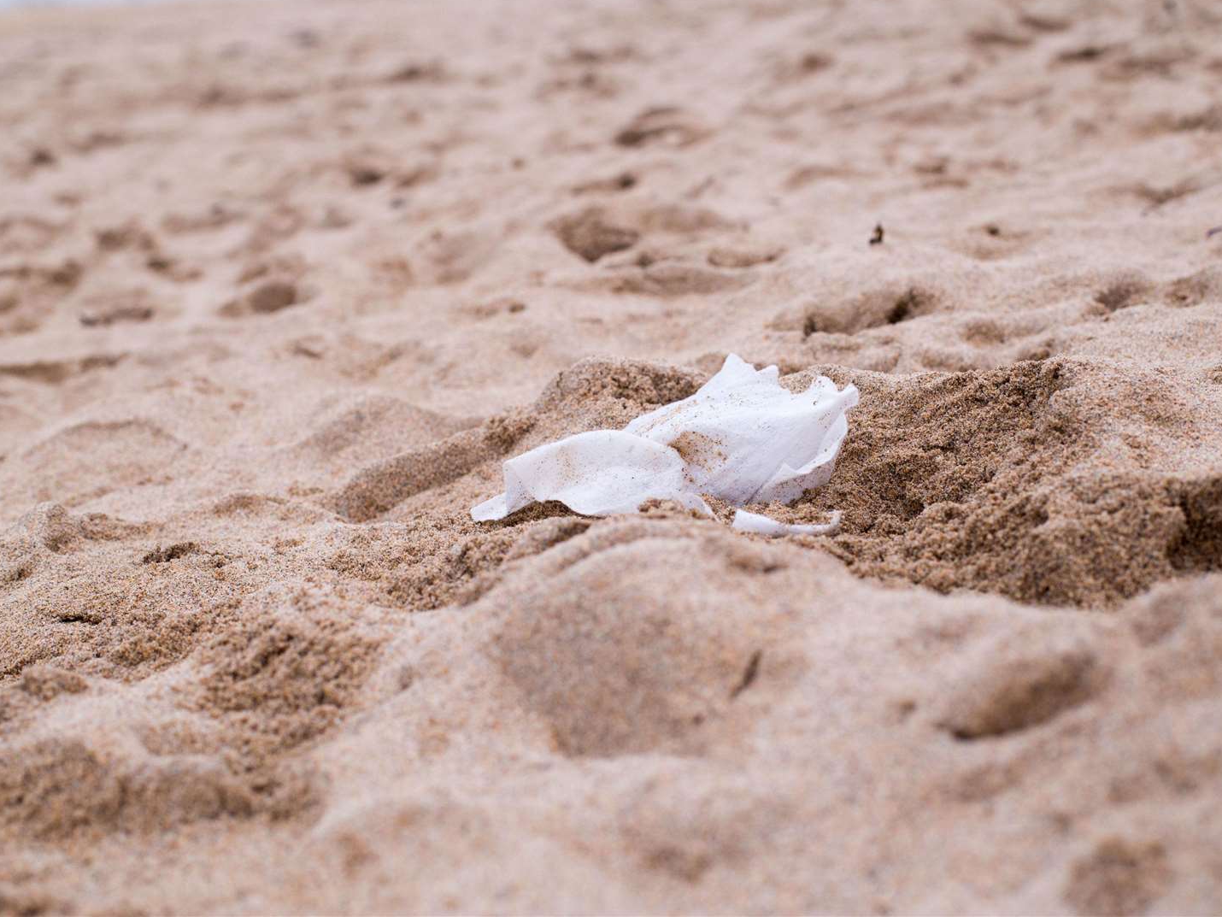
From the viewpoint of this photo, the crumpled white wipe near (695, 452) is 53 centimetres away.
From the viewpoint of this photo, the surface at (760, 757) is 39 centimetres away.
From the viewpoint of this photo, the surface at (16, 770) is 42 centimetres away.
